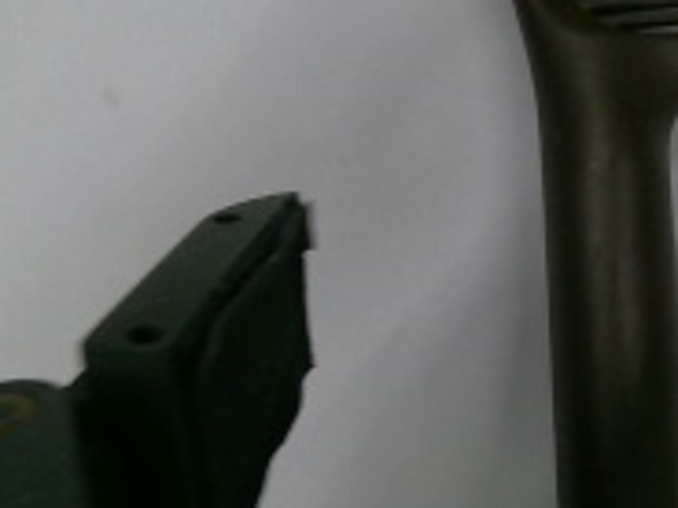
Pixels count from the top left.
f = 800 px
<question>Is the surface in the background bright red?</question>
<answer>No, the background surface is a plain pale grey or white.</answer>
<question>Is the handle at (617, 358) in front of pixel (193, 64), as seen from the camera?</question>
<answer>yes</answer>
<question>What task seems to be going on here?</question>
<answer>Possibly reaching for the long dark object</answer>
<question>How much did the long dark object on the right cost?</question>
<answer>The photo can't show what it cost.</answer>
